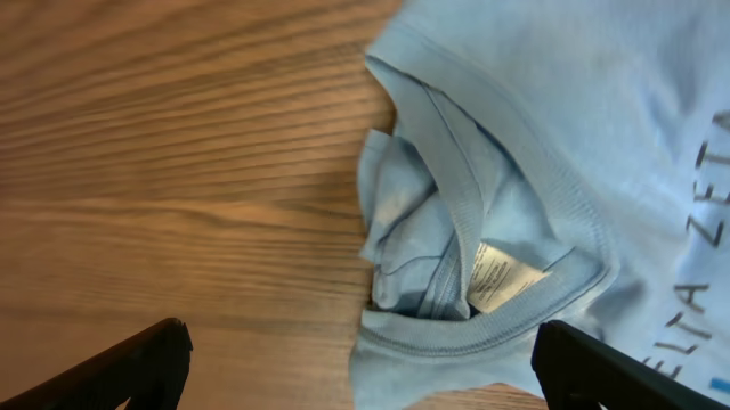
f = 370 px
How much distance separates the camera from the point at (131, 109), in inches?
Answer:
8.7 in.
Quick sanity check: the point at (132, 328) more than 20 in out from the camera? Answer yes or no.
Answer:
No.
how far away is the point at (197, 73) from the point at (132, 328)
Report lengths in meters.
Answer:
0.172 m.
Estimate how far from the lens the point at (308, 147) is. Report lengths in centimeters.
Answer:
21.1 cm.
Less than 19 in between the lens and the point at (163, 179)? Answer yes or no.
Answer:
Yes.
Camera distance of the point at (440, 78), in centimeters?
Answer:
19.5 cm.
